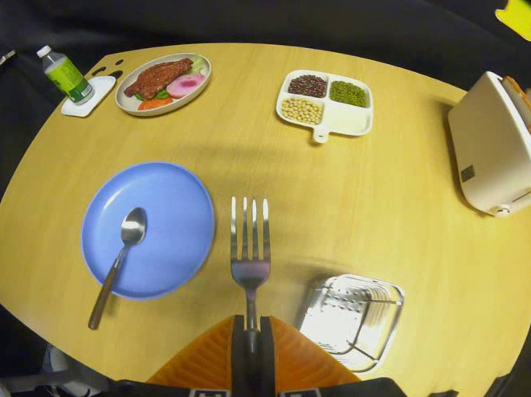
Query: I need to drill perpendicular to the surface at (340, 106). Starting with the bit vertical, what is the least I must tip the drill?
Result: Roughly 4 deg.
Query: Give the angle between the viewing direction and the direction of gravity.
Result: Roughly 24 deg.
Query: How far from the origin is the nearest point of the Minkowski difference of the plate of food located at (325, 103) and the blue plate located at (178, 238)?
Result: Roughly 18 centimeters.
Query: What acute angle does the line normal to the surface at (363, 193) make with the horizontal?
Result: Roughly 90 deg.
